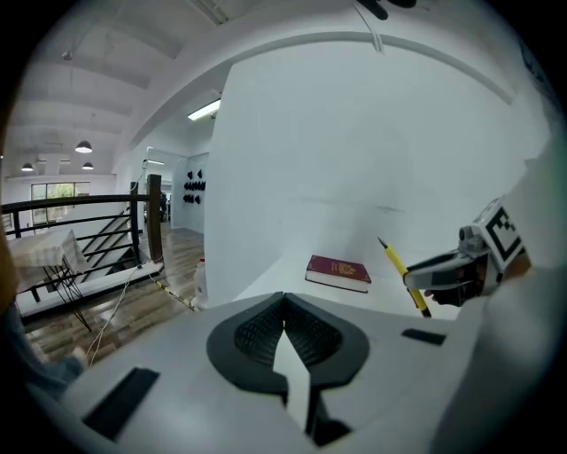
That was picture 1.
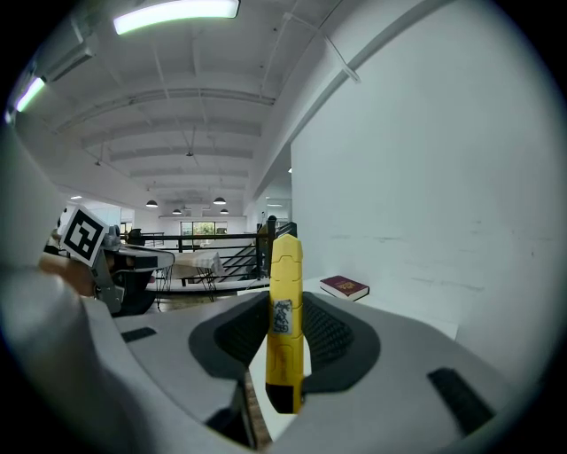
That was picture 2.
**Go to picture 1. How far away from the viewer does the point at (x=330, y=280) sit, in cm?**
Depth: 42.0 cm.

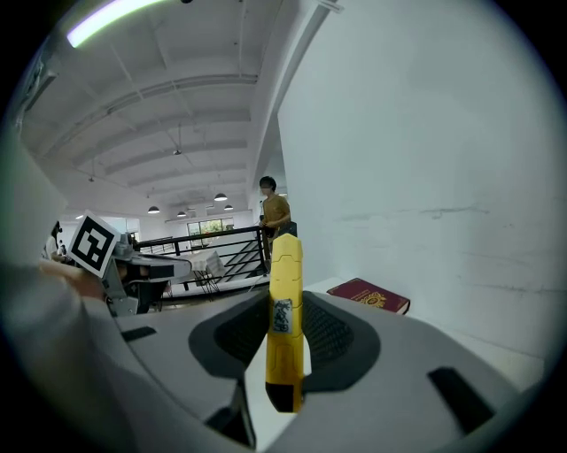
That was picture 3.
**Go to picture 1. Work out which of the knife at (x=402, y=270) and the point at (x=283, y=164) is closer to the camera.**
the knife at (x=402, y=270)

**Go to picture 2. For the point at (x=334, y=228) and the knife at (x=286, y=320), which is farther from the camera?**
Probably the point at (x=334, y=228).

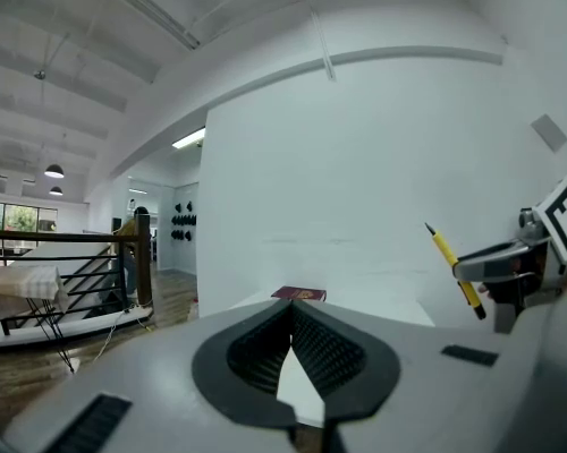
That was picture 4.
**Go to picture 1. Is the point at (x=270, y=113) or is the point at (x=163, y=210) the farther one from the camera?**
The point at (x=163, y=210) is further.

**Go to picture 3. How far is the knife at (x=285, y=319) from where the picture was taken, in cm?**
About 9.8 cm from the camera.

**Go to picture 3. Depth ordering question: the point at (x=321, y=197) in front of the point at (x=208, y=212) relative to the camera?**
yes

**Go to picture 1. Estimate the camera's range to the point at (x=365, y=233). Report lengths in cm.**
That's 50.4 cm.

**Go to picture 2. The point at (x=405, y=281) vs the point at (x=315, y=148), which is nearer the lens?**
The point at (x=405, y=281), by the look of it.

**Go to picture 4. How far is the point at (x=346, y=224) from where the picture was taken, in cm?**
Approximately 78.3 cm.

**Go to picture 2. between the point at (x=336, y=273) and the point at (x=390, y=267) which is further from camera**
The point at (x=336, y=273), it's more distant.

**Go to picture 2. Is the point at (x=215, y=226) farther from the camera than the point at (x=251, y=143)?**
yes

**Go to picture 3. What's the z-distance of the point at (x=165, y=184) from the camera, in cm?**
That's 455.5 cm.

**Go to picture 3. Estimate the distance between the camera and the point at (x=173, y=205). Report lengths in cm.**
It's 511.3 cm away.

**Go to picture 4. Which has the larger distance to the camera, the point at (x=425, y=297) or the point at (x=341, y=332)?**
The point at (x=425, y=297) is the farther one.

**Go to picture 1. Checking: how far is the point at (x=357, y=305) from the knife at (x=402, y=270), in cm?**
Straight line: 23.5 cm.

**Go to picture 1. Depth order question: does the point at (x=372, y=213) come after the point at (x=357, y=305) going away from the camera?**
yes

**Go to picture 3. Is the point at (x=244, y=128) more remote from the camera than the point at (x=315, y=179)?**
yes

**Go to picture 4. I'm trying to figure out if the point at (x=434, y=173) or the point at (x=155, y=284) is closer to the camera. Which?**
The point at (x=434, y=173) sits closer.

